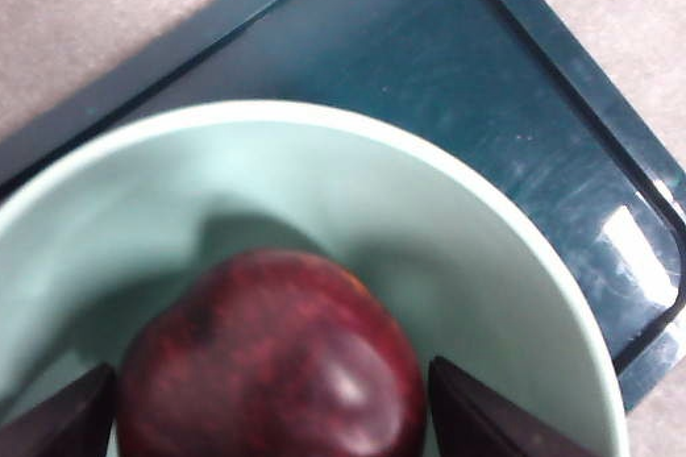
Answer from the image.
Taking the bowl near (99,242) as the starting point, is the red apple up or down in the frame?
down
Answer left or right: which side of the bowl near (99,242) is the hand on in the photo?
right
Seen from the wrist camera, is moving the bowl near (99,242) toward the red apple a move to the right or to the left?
right
